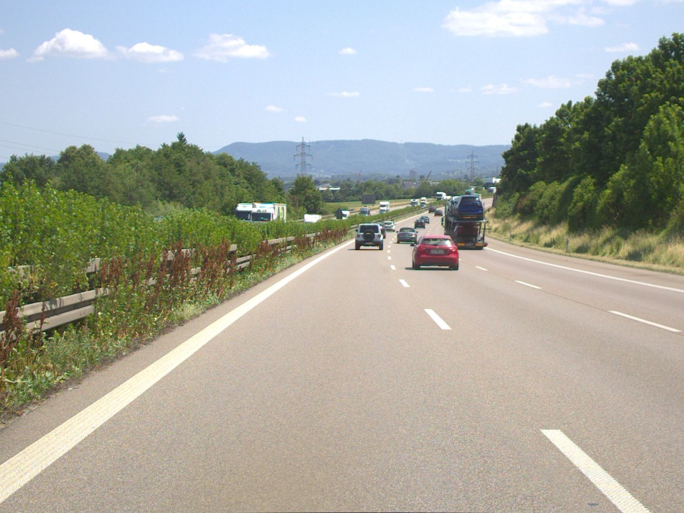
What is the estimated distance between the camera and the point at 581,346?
19861mm

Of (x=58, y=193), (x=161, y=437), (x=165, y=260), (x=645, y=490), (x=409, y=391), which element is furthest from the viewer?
(x=165, y=260)

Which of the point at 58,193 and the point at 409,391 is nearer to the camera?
the point at 409,391

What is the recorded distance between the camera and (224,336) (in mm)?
20776

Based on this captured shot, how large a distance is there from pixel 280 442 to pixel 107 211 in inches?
409

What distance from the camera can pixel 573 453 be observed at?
33.2ft

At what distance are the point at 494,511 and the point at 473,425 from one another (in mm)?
3723

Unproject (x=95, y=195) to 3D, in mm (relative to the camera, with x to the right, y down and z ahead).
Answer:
(-3296, -814, 19646)

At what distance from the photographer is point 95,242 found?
17790 millimetres

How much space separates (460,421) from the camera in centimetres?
1183

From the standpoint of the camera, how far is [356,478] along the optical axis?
9150 millimetres

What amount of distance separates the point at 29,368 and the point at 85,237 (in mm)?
5132

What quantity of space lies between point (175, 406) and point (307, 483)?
4.05 m

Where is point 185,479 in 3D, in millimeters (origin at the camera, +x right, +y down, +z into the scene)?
(-958, 1354, 8973)

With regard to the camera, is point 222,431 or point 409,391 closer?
point 222,431

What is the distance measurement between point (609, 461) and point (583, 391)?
4332 millimetres

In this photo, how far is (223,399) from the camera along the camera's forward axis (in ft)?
43.6

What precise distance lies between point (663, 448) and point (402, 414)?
8.21ft

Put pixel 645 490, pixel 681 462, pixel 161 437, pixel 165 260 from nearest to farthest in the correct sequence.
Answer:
pixel 645 490 < pixel 681 462 < pixel 161 437 < pixel 165 260

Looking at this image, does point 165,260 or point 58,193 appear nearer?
point 58,193

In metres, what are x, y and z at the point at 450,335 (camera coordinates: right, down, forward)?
(1.58, 1.15, 21.37)

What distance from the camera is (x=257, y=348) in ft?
62.0

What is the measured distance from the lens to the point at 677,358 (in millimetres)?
18072
